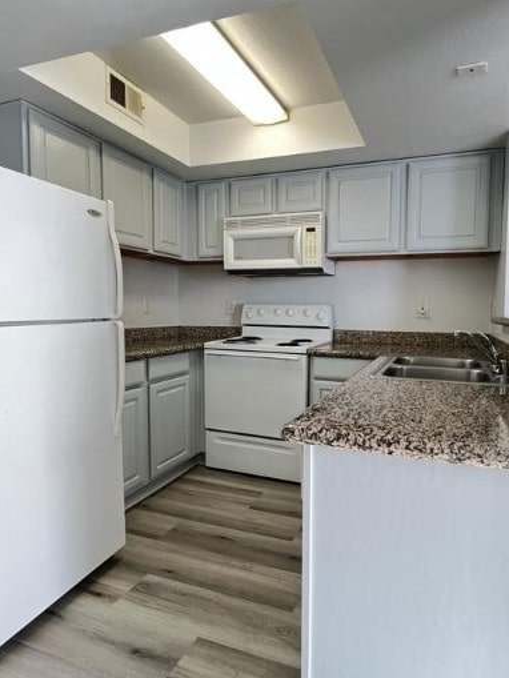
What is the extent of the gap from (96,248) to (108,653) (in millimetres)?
1495

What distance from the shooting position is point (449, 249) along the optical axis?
101 inches

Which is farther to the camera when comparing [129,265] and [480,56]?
[129,265]

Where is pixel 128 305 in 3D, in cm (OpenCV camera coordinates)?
(-91, -25, 319)

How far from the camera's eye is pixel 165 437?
9.00 feet

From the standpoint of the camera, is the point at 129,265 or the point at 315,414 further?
the point at 129,265

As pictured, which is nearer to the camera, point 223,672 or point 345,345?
point 223,672

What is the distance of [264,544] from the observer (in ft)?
6.87

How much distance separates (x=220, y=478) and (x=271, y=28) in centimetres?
257

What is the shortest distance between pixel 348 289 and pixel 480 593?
253cm

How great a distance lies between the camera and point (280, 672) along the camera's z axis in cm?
136

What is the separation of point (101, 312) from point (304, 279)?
1784mm

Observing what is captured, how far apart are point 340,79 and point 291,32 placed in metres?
0.34

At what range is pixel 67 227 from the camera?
1.66 meters

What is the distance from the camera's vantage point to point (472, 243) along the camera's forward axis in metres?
2.50

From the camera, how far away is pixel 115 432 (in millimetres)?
1953

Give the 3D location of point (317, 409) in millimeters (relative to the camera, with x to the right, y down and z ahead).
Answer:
(164, 178, 1047)

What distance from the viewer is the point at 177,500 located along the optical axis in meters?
2.60

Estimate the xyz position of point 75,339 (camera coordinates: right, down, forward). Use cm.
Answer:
(-69, 0, 172)

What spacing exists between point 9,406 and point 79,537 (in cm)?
66

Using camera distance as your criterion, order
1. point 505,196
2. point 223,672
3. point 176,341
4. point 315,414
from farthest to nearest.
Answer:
point 176,341 > point 505,196 > point 223,672 > point 315,414

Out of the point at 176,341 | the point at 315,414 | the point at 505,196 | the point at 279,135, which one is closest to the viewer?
the point at 315,414

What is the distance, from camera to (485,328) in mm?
2727
